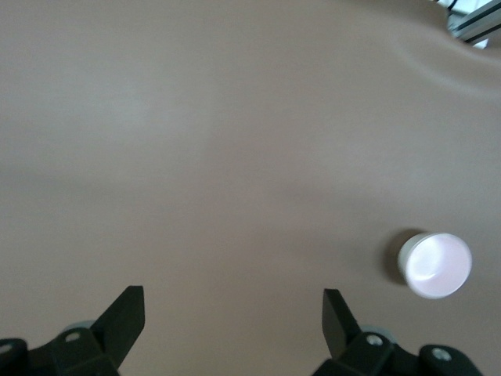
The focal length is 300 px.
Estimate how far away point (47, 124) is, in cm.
53.6
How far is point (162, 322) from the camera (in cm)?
59.2
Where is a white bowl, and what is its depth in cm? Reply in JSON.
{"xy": [434, 260], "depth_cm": 56.6}
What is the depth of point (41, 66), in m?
0.523
